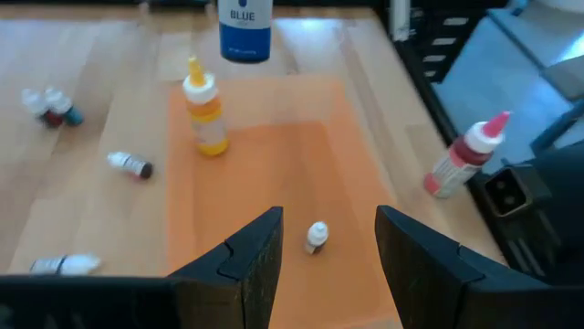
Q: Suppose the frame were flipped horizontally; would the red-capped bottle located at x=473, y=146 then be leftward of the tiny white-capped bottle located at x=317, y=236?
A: Yes
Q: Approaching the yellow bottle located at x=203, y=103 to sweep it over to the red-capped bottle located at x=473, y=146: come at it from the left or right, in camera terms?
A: Left
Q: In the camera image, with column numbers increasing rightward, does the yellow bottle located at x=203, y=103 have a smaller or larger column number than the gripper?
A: Smaller
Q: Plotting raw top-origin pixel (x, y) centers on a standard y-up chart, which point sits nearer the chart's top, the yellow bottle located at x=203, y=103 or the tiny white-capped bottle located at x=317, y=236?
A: The tiny white-capped bottle
